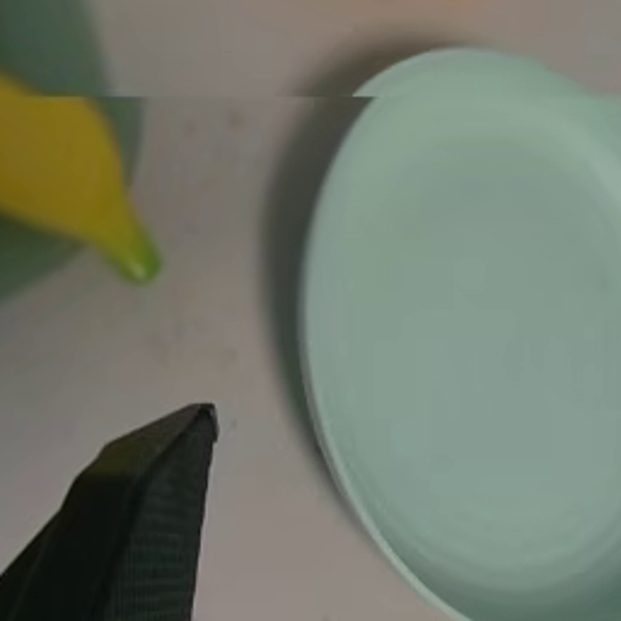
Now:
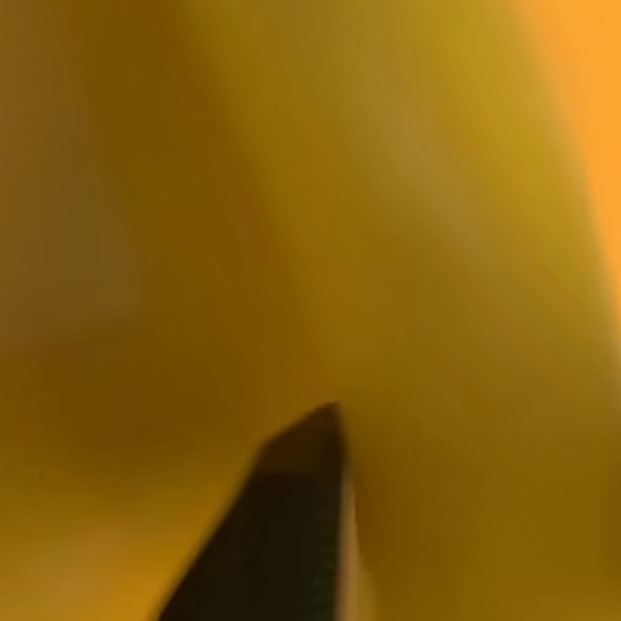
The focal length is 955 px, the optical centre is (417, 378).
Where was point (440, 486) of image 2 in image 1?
out of view
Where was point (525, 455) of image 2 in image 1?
out of view
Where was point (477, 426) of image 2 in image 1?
out of view
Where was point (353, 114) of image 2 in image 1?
out of view
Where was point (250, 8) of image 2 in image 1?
out of view
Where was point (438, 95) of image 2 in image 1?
out of view
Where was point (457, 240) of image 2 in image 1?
out of view
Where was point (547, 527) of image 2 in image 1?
out of view
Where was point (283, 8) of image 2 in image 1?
out of view
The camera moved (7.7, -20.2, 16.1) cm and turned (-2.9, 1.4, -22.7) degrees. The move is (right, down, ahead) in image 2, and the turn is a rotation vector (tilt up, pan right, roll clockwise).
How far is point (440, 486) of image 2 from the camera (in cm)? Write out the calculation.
Match in image 1: out of view, so can't triangulate
Estimated depth ≈ 11.0 cm
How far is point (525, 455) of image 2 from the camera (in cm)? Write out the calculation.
Match in image 1: out of view, so can't triangulate
Estimated depth ≈ 10.9 cm
